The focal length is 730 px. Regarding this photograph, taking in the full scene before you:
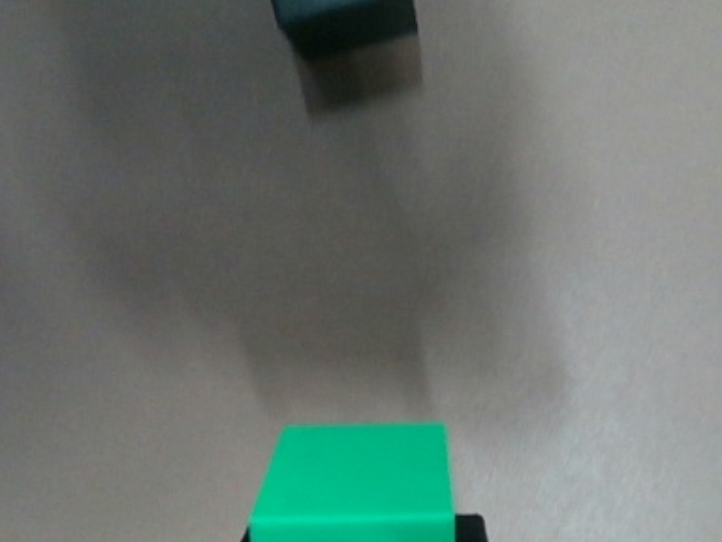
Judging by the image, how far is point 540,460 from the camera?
21.2 cm

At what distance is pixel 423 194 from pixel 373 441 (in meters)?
0.089

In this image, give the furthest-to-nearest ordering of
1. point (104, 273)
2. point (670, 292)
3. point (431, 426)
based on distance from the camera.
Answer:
point (104, 273), point (670, 292), point (431, 426)

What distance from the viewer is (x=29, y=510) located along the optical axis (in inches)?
9.15

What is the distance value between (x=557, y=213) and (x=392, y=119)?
56 mm

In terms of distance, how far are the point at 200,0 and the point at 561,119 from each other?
11.2 centimetres

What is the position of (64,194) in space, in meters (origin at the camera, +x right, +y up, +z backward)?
(-0.090, 0.023, -0.228)

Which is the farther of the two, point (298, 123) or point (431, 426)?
point (298, 123)

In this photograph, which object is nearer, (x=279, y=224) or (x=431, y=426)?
(x=431, y=426)

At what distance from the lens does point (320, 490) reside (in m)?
0.129

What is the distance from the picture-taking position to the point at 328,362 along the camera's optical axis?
0.219 metres

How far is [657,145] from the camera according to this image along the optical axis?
205 mm

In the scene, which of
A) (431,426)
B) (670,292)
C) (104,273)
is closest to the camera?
(431,426)

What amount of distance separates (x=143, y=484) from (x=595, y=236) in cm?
15.6

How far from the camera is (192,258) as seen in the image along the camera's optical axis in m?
0.224

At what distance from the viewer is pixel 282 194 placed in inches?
8.63

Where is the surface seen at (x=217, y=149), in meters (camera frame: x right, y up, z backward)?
(-0.042, 0.036, -0.222)

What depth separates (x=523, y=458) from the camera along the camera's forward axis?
21.2cm

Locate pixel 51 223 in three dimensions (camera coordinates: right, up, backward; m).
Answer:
(-0.094, 0.015, -0.229)

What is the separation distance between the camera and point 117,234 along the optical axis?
227mm

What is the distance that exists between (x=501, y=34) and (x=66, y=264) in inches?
5.81

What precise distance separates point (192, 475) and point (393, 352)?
2.87 inches

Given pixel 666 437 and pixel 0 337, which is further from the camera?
pixel 0 337
